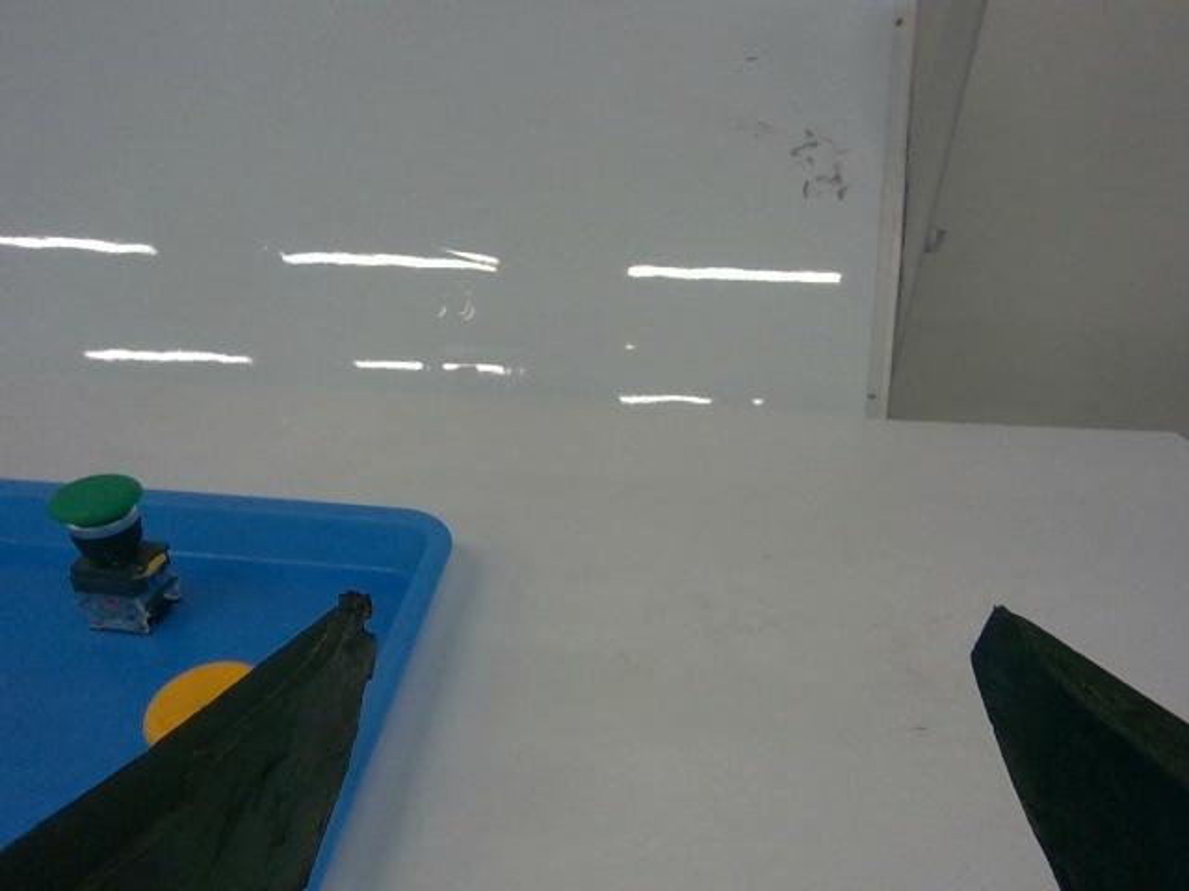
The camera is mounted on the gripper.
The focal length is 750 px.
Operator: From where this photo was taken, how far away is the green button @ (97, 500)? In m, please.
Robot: Looks like 0.341 meters.
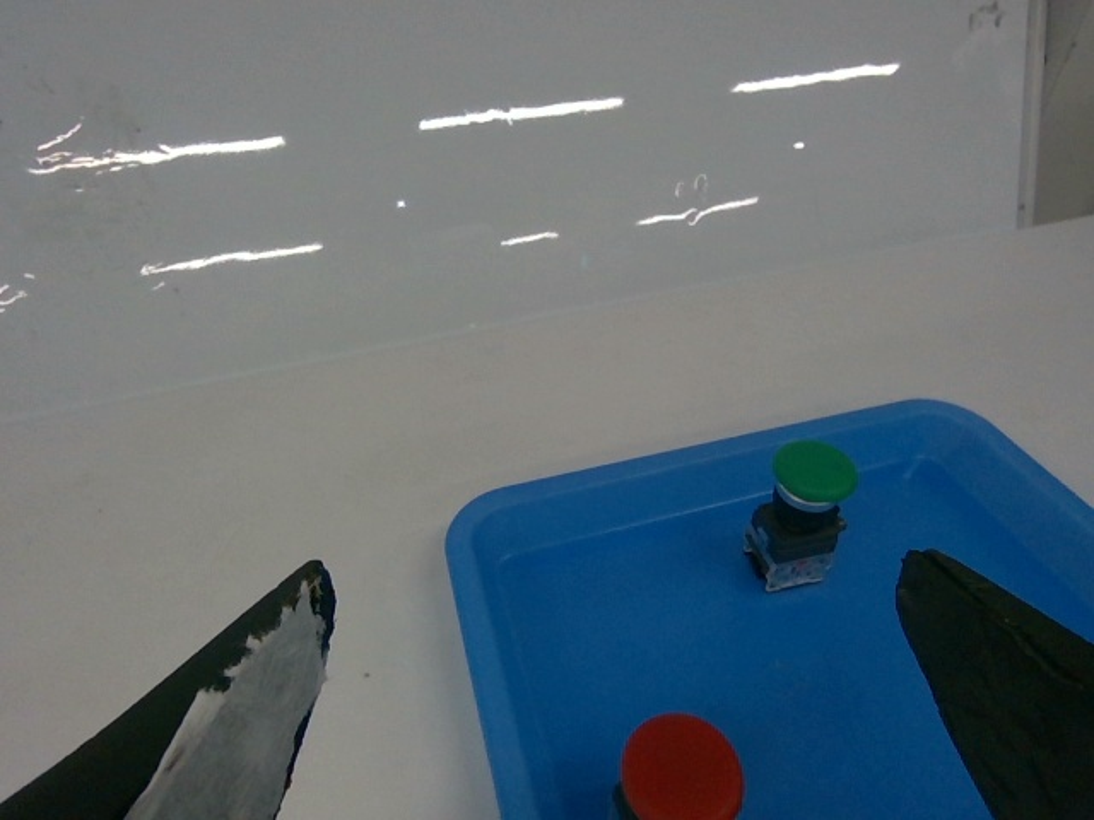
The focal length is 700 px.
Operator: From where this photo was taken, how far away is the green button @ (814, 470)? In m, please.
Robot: Looks like 0.311 meters.
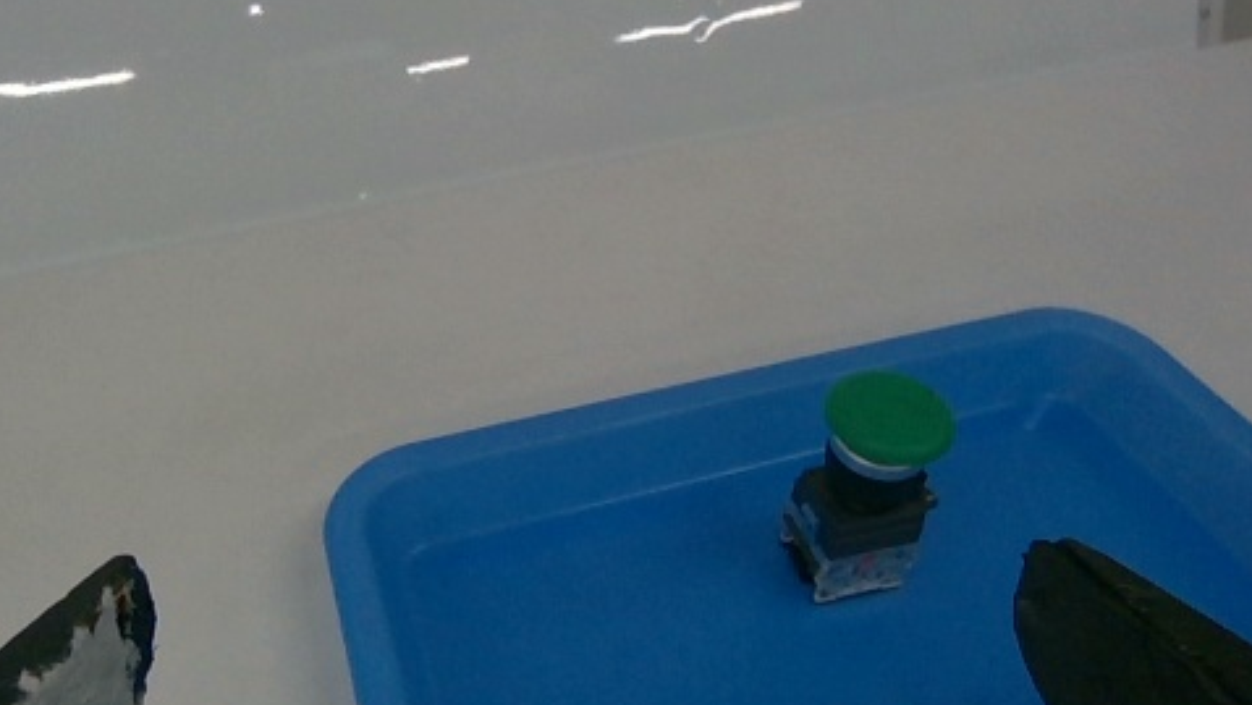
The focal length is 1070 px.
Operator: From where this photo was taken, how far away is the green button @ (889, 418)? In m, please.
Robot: Looks like 0.311 meters.
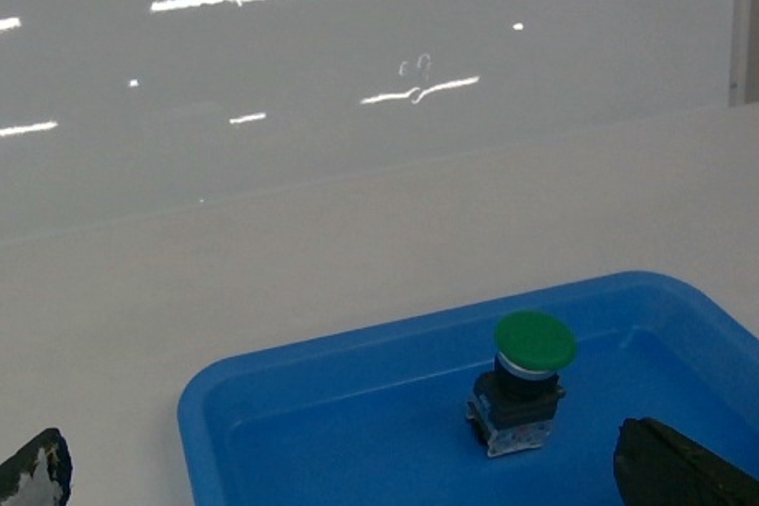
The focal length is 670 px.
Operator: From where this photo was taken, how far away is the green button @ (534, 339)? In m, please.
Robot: Looks like 0.312 meters.
